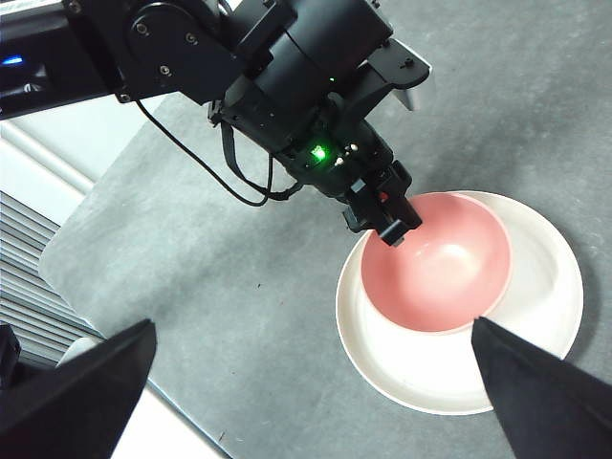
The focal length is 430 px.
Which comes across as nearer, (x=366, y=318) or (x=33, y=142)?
(x=366, y=318)

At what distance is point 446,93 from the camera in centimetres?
51.8

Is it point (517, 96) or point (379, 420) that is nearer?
point (379, 420)

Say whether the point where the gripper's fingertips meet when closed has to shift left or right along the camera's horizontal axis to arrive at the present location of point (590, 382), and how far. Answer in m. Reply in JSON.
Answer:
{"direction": "right", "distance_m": 0.053}

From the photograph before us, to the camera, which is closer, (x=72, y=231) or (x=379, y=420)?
(x=379, y=420)

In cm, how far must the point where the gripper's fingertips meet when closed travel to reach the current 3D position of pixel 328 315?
31.6

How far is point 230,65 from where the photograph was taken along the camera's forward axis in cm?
24.3

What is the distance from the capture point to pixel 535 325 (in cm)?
34.1

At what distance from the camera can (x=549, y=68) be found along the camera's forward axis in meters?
0.465

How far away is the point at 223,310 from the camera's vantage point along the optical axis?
0.503m

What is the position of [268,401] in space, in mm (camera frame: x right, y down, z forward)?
(-44, 167, 416)

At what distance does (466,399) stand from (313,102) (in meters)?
0.248

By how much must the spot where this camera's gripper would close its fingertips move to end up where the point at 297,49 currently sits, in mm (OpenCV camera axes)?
(-10, -129, 117)

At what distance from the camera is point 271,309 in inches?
18.56

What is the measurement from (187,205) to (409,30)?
409 mm

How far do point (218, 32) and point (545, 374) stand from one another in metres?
0.225

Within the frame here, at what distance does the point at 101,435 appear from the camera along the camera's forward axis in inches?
3.85

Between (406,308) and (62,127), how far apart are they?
1.396 meters

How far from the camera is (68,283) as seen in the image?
681 mm

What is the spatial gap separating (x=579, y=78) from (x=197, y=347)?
0.499 meters

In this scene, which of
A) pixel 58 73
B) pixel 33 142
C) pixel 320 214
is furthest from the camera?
pixel 33 142

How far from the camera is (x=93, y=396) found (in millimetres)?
94

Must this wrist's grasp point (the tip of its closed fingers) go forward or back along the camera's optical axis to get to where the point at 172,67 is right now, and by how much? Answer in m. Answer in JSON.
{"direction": "forward", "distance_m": 0.117}

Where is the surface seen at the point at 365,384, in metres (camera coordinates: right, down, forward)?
(0.046, 0.138, 0.381)

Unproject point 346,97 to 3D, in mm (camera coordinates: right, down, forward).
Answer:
(21, -83, 274)

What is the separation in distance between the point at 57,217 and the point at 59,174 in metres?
0.157

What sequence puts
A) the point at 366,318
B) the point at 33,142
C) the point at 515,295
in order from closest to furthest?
the point at 515,295, the point at 366,318, the point at 33,142
